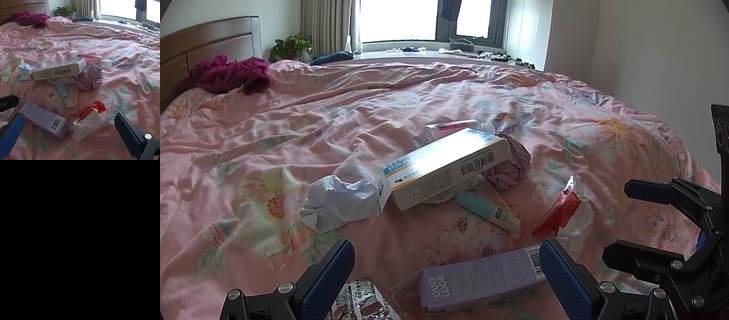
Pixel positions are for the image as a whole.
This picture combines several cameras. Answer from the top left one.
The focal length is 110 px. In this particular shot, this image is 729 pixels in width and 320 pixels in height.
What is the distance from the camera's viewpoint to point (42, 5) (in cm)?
131.6

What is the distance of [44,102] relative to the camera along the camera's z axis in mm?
239

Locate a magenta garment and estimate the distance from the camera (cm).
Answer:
(29,18), 88.0 cm

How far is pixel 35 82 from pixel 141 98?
272 mm

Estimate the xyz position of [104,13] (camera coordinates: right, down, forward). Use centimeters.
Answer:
(58.6, -148.6, 201.8)

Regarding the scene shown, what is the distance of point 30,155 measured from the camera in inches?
5.90

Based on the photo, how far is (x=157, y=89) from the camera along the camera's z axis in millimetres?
200

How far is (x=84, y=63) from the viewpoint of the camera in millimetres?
273

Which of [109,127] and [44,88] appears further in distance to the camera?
[44,88]

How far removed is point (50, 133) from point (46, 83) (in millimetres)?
134

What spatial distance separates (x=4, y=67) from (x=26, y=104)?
25.1 cm

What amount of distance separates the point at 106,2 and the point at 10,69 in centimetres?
239.9

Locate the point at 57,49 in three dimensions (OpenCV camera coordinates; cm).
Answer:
(-10.2, -14.4, 47.3)

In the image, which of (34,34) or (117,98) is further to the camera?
(34,34)

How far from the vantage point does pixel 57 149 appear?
0.17 m

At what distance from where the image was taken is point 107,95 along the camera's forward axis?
0.22 metres

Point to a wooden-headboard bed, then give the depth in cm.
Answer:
(2, 11), 82.6 cm

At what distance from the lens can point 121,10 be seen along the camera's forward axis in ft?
5.85

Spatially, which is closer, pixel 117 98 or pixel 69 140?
pixel 69 140
